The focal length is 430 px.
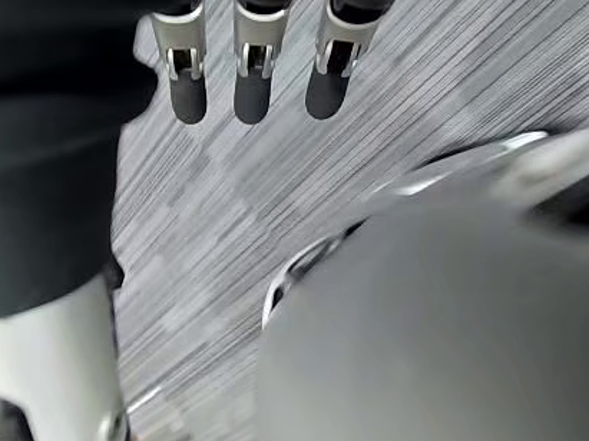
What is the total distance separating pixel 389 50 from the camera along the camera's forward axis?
22.45 inches

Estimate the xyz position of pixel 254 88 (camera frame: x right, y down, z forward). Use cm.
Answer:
(-1.7, -5.4, 17.5)

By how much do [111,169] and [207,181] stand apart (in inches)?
27.30

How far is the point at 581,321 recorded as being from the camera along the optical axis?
165 millimetres

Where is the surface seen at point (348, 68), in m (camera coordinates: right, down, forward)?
(0.019, -0.054, 0.158)

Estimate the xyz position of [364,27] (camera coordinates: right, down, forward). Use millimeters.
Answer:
(20, -57, 134)

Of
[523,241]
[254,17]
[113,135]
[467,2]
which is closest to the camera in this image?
[113,135]

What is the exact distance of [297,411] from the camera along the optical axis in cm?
21.0

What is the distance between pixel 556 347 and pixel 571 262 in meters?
0.04

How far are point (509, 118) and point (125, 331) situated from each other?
75.3 centimetres

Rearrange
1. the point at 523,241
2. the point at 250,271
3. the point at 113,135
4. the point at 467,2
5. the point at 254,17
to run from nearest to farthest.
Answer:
the point at 113,135, the point at 254,17, the point at 523,241, the point at 467,2, the point at 250,271

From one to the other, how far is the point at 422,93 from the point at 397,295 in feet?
1.35

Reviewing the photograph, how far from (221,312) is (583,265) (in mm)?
655

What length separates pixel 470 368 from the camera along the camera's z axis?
0.545 ft

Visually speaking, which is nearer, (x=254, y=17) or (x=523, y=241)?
(x=254, y=17)

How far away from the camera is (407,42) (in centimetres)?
56.2

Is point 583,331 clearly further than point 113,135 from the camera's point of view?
Yes

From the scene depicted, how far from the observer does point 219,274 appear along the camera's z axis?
76.1 cm

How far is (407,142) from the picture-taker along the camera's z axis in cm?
58.2

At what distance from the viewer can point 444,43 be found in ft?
1.80

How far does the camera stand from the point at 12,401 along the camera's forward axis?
0.06m

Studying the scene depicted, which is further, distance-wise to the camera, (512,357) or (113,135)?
(512,357)

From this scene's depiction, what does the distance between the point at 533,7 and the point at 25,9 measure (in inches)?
23.23
